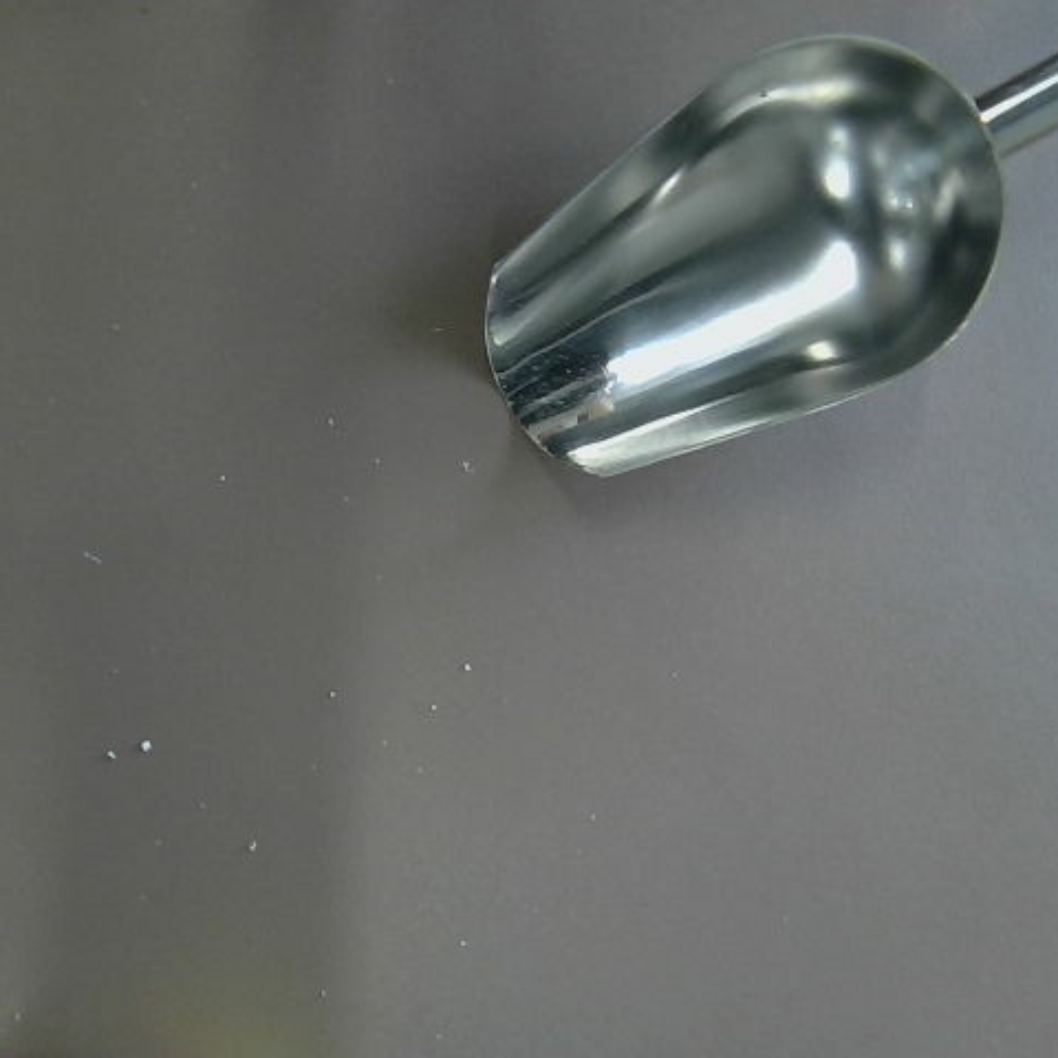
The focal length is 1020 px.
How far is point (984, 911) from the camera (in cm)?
33.1
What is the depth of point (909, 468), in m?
0.327
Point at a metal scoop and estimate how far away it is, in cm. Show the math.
Position in the image: (748, 241)
Edges: (750, 62), (955, 330)
Apparent size = sqrt((955 - 750)**2 + (330 - 62)**2) = 337 px
True size ~ 9.4 cm
Depth = focal length * true size / apparent size = 1020 * 9.4 / 337 = 28.5 cm
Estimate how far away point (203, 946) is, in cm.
32.2
